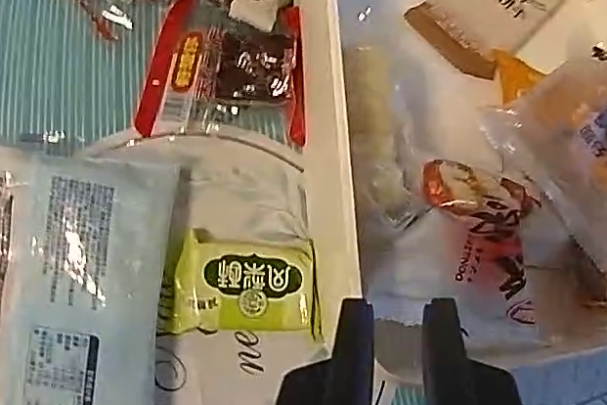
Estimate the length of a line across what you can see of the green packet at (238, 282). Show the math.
True span ~ 4.0 cm
Edges: (236, 329), (241, 243)
Span in pixels = sqrt((241 - 236)**2 + (329 - 243)**2) = 86 px
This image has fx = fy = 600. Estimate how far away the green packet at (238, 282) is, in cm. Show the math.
Distance from the camera = focal length * true span / span in pixels = 600 * 4.0 / 86 = 27.9 cm
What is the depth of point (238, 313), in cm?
26.5
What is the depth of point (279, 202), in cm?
30.4
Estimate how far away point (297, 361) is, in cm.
28.2
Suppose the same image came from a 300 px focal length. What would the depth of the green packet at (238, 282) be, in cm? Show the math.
Distance from the camera = focal length * true span / span in pixels = 300 * 4.0 / 86 = 14.0 cm
